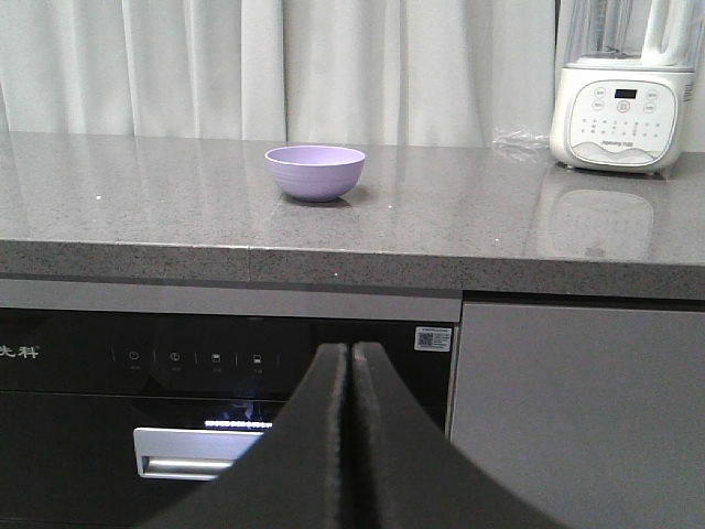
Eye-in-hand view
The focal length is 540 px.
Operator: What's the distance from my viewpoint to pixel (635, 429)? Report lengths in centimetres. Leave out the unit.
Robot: 63.5
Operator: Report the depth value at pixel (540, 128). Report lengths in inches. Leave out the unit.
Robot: 45.0
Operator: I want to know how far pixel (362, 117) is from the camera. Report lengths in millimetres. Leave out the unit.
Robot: 1147
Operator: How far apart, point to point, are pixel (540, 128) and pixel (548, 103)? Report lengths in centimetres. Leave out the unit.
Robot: 5.2
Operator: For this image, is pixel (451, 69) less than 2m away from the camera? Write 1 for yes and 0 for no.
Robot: 1
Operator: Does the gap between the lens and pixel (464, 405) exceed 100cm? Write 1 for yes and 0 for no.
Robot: 0
